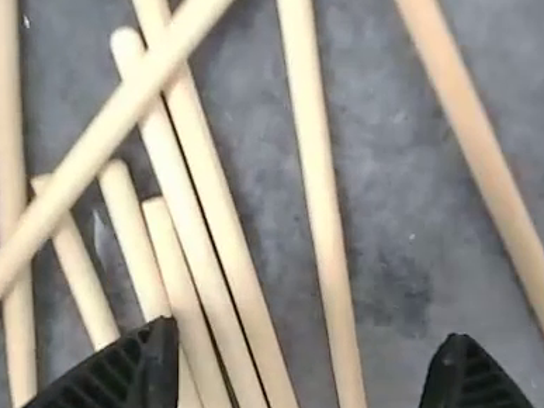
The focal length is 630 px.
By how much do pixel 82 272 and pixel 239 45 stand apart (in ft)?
0.17

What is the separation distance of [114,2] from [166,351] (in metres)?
0.06

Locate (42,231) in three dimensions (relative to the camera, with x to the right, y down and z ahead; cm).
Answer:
(-4.3, 0.5, 11.7)

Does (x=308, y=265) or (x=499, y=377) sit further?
(x=308, y=265)

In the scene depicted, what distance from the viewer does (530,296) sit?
0.434 feet

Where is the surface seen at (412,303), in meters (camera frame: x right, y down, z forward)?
(0.029, 0.020, 0.132)

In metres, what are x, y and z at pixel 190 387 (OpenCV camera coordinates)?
(-0.017, 0.039, 0.131)

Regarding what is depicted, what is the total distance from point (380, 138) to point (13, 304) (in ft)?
0.26

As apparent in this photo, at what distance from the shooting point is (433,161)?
123 millimetres

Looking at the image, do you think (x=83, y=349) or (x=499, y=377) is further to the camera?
(x=83, y=349)

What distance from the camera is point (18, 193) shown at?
0.12 metres

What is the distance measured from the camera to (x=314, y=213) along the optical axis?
0.12m

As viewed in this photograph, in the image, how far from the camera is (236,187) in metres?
0.12

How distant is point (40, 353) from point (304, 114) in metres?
0.07

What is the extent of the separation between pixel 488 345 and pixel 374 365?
0.02 metres

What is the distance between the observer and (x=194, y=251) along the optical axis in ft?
0.40

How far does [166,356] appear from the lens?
10.9 cm

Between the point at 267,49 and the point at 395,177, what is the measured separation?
34 millimetres

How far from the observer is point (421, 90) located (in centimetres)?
11.9

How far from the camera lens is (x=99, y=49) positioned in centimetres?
11.2
